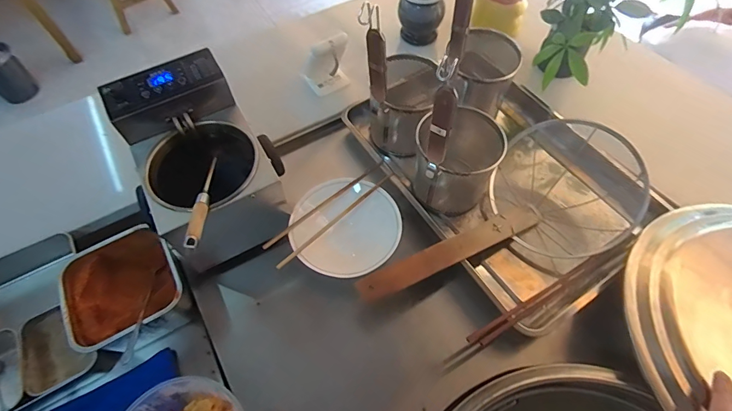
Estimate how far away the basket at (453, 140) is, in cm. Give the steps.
Edges: (478, 109), (429, 209)
Actual size ≈ 18.9 cm
Size in pixels = √((478 - 429)² + (209 - 109)²) = 111 px
Focal length ≈ 400 px
Depth = focal length × actual size / size in pixels = 400 × 18.9 / 111 = 68.1 cm
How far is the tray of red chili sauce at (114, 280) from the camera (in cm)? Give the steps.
Edges: (61, 314), (173, 258)
Actual size ≈ 19.5 cm
Size in pixels = √((173 - 61)² + (314 - 258)²) = 125 px
Depth = focal length × actual size / size in pixels = 400 × 19.5 / 125 = 62.4 cm
